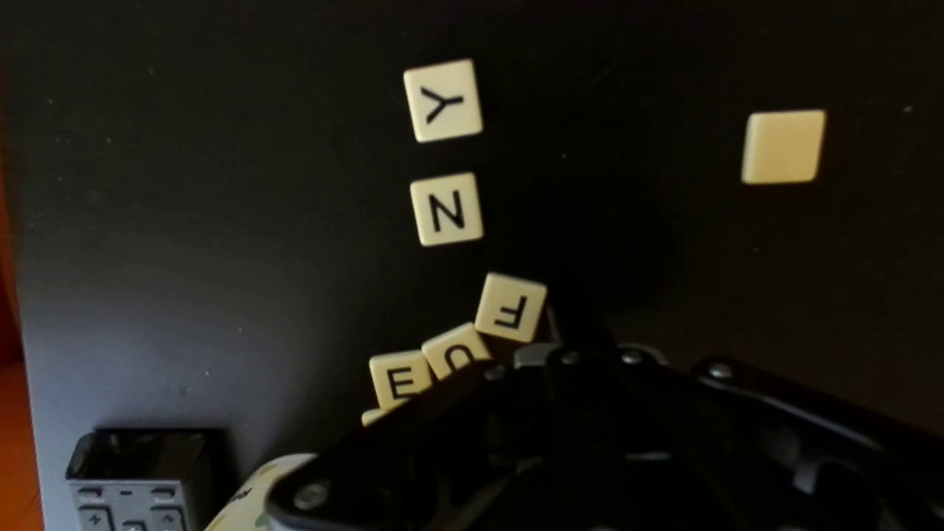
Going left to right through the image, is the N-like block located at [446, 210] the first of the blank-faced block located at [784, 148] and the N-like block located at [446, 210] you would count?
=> yes
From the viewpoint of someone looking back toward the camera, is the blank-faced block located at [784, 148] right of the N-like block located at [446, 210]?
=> no
